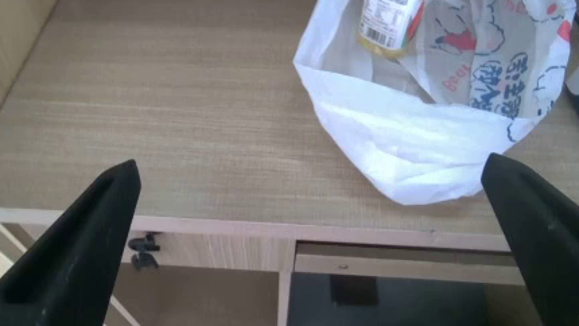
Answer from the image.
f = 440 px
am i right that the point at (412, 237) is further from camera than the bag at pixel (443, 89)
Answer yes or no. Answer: no
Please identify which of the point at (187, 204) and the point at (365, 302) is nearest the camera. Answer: point at (187, 204)
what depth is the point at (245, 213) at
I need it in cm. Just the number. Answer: 39.1
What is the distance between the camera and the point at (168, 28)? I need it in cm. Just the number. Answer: 54.3
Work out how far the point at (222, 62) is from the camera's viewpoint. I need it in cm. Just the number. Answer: 50.9
